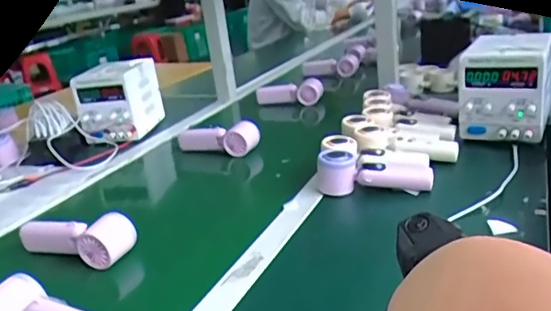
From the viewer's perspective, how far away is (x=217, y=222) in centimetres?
125.9

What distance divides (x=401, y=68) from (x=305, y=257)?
71.2 cm

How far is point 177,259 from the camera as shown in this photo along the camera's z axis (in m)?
1.330

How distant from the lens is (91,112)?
1.115 meters

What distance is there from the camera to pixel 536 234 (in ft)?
2.105

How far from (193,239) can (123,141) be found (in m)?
0.325

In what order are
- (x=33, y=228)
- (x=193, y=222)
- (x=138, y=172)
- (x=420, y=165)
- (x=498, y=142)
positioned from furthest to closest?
1. (x=193, y=222)
2. (x=138, y=172)
3. (x=498, y=142)
4. (x=420, y=165)
5. (x=33, y=228)

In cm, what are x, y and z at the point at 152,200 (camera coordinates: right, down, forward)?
(-28.5, 10.4, 118.9)

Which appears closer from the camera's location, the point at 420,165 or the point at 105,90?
the point at 420,165

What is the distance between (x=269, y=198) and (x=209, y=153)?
15.8 cm

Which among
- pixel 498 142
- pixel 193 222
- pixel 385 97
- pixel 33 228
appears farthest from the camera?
pixel 193 222

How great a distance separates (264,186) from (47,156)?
1.466 feet

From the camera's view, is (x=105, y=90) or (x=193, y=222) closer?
(x=105, y=90)

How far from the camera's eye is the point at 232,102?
1.396 m

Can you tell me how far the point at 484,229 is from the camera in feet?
2.098

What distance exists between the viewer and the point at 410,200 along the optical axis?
75.1 cm

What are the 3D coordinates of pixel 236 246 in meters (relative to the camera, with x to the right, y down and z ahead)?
(-0.098, 0.226, 1.284)

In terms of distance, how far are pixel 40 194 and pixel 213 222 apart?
18.23 inches

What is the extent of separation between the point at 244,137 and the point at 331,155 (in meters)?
0.261

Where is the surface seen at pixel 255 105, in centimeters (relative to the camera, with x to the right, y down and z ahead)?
(-5.4, -13.4, 138.0)

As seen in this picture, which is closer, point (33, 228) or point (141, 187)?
point (33, 228)

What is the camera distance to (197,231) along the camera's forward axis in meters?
1.293

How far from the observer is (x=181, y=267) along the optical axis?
4.406 feet
